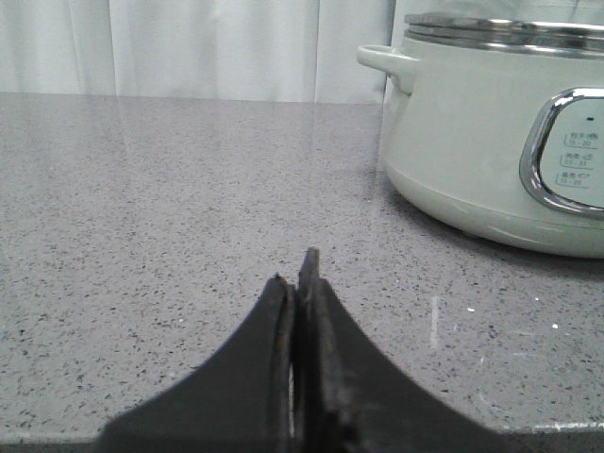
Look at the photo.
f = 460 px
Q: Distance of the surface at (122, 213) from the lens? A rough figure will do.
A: About 14 inches from the camera.
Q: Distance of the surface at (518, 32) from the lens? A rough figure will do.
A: About 10 inches from the camera.
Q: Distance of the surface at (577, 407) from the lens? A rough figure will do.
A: About 8 inches from the camera.
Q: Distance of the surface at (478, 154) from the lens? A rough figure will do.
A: About 12 inches from the camera.
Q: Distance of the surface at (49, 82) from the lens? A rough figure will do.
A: About 29 inches from the camera.
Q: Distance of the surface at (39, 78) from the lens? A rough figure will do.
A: About 29 inches from the camera.
